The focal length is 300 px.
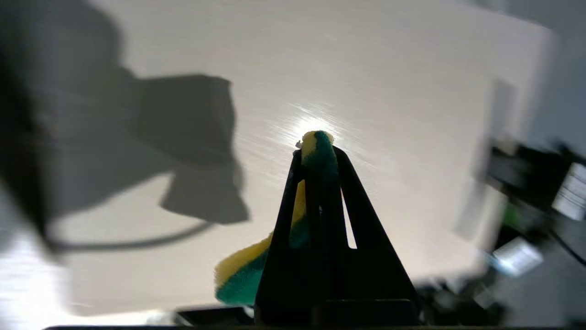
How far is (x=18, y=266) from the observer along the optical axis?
24.1 cm

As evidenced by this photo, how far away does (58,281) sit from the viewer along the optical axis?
0.853 feet

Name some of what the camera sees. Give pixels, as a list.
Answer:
- board [366, 91]
- sponge [242, 275]

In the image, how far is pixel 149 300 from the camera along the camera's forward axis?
0.307 m

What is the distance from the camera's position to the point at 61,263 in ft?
0.849

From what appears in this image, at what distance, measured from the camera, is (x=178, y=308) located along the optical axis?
0.319m

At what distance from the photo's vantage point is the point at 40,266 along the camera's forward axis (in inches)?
9.86
